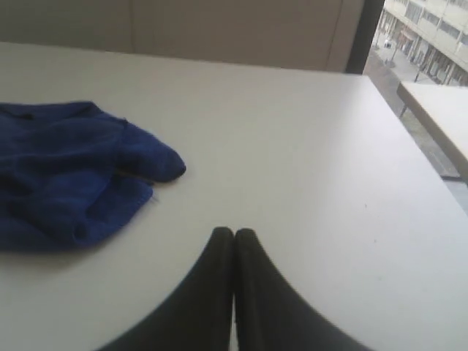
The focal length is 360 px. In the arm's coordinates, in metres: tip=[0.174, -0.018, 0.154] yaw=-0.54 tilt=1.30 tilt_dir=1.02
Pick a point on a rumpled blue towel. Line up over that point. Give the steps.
Rumpled blue towel: pixel (69, 172)
Spot straight below the gripper: below the picture
Error right in the picture ~ -0.158 m
Error up in the picture ~ 0.221 m
Picture right, in the arm's axes = (cos(yaw), sin(yaw)) = (cos(-0.54), sin(-0.54)) = (0.858, -0.514)
Picture up, in the arm's axes = (-sin(yaw), cos(yaw)) = (0.514, 0.858)
Move = error right * picture right + error up * picture up = -0.158 * (0.858, -0.514) + 0.221 * (0.514, 0.858) = (-0.022, 0.271) m
Target = tip + move = (0.174, -0.018) + (-0.022, 0.271) = (0.152, 0.253) m
Distance to move = sqrt((-0.022)**2 + 0.271**2) = 0.272 m
Lined up before the move (within 0.02 m)? 0.272 >= 0.02, so no
